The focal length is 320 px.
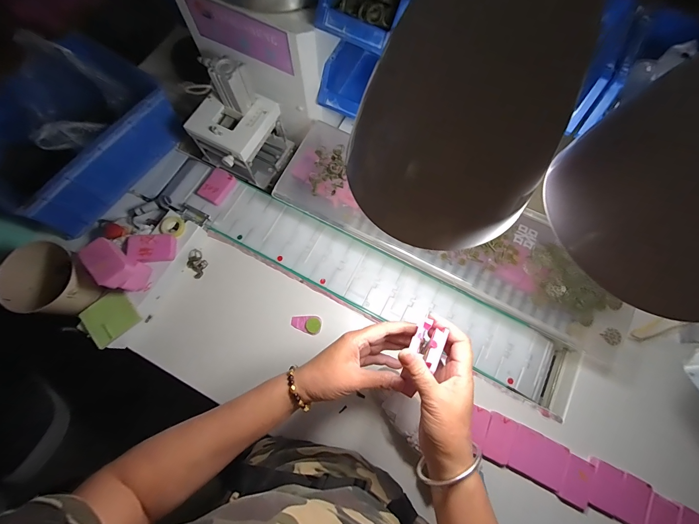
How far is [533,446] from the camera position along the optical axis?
52.0 cm

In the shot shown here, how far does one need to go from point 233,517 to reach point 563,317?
24.28 inches

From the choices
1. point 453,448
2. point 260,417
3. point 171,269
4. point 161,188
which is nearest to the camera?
point 453,448

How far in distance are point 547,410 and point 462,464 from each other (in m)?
0.358

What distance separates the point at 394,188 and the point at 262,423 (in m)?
0.297

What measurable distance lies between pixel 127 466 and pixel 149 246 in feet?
1.200

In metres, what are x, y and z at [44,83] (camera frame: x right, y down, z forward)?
(-0.550, -0.323, 0.570)

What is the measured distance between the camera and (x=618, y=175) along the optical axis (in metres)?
0.164

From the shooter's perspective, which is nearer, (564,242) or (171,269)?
(564,242)

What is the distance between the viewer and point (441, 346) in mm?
333

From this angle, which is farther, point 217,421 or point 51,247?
point 51,247

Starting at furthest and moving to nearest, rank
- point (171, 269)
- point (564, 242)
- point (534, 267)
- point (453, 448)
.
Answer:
point (171, 269)
point (534, 267)
point (453, 448)
point (564, 242)

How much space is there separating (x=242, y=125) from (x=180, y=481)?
54.3cm

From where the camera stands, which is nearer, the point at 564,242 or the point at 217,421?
the point at 564,242

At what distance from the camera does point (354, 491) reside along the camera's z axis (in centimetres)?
34.1

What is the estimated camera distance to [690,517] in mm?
488

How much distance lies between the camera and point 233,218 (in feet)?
2.108

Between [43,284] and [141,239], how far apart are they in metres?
0.187

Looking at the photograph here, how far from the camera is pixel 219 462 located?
33.9 cm

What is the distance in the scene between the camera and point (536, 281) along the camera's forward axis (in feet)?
1.684

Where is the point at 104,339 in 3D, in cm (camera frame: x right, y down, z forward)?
(-40.9, 12.9, 52.7)

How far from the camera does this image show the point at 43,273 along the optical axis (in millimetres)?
545

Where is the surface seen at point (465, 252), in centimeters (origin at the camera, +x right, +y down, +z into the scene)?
(19.2, -1.6, 52.5)
